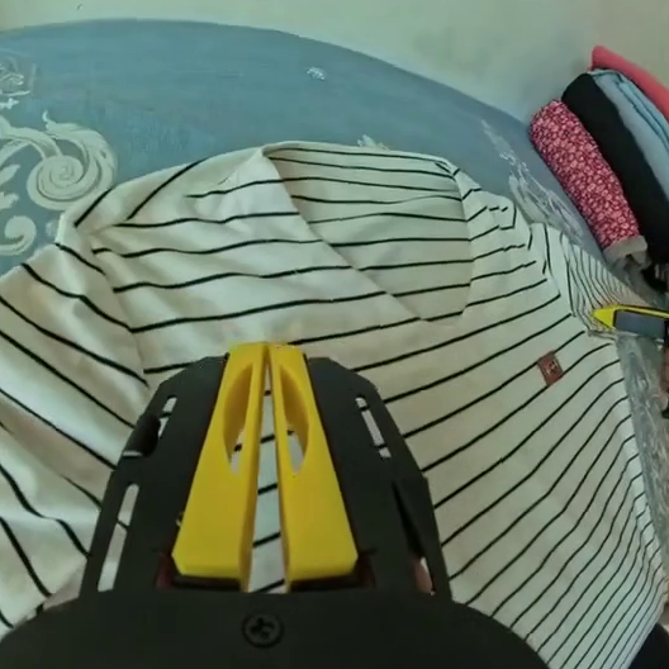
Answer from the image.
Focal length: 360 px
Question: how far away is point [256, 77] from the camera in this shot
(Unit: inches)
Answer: Roughly 14.3 in

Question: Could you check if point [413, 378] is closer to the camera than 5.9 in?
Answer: No

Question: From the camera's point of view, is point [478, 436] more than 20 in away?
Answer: No

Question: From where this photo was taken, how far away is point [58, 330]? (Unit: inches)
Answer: Roughly 6.0 in

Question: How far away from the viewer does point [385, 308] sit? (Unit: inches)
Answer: Roughly 10.7 in

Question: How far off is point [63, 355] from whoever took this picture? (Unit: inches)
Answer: Roughly 5.8 in

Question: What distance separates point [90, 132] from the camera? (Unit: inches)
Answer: Roughly 9.1 in

